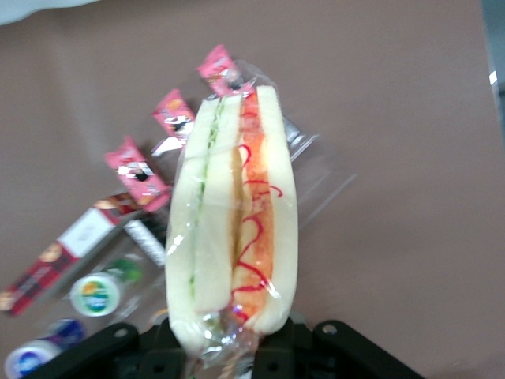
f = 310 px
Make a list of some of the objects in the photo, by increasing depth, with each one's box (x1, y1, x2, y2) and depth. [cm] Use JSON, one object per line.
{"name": "green bottle white cap", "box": [70, 272, 123, 317], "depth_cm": 39.2}
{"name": "blue bottle white cap", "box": [5, 340, 62, 379], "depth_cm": 40.1}
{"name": "pink candy wrapper", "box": [196, 45, 253, 97], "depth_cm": 47.1}
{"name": "pink candy wrapper", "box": [152, 89, 195, 141], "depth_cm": 47.8}
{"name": "pink candy wrapper", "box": [105, 136, 170, 212], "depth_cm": 48.9}

